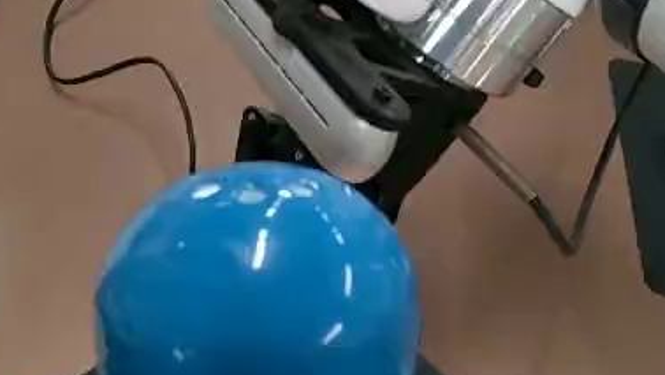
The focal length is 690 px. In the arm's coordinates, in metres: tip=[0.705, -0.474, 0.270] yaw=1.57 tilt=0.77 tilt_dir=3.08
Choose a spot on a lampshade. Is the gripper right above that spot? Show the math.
Lampshade: pixel (257, 298)
Going straight down, the gripper lands at: (280, 336)
Error right in the image ≈ -0.003 m
Error up in the image ≈ -0.011 m, ignoring height (the point only appears above the landing spot because of the viewpoint)
Image right, in the arm's axes = (cos(yaw), sin(yaw)) = (cos(1.57), sin(1.57)) = (0.001, 1.000)
Image up, in the arm's axes = (-sin(yaw), cos(yaw)) = (-1.000, 0.001)
Move = error right × image right + error up × image up = -0.003 × (0.001, 1.000) + (-0.011) × (-1.000, 0.001) = (0.011, -0.003) m
Goal = tip + move = (0.705, -0.474) + (0.011, -0.003) = (0.716, -0.477) m
Length of the move = √(0.011² + (-0.003)²) = 0.011 m
Lined up (within 0.02 m)? 0.011 < 0.02, so yes
